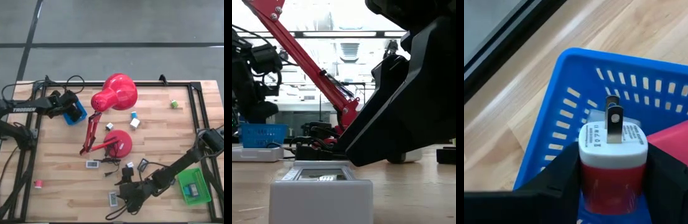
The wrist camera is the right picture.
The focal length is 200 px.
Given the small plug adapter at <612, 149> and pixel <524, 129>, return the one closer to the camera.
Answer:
It looks like the small plug adapter at <612, 149> is nearer.
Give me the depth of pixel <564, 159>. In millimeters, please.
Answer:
81 mm, roughly.
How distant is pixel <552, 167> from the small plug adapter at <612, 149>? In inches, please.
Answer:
~1.0 in
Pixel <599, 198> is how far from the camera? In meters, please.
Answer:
It's roughly 0.085 m from the lens.
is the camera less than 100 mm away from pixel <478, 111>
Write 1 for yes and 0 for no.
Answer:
0
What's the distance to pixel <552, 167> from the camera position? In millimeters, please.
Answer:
I'd say 74 mm.
